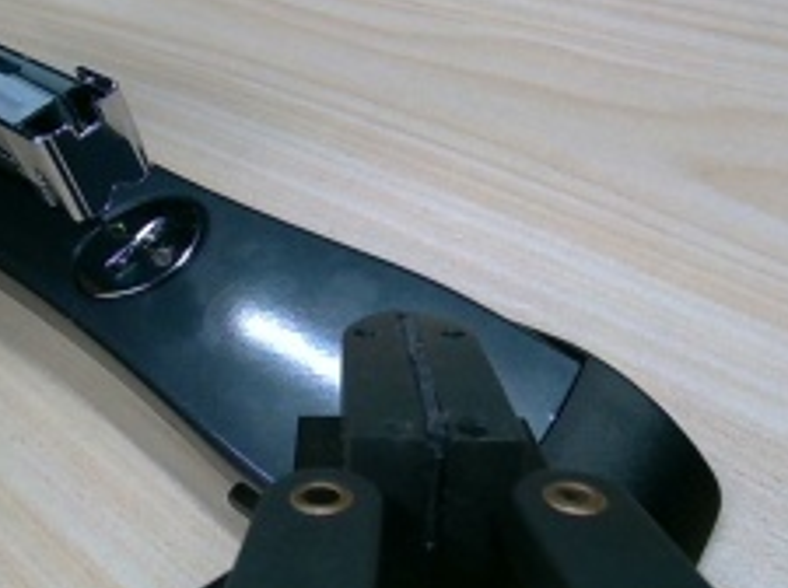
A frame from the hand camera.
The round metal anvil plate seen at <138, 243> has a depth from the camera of 0.146 m.
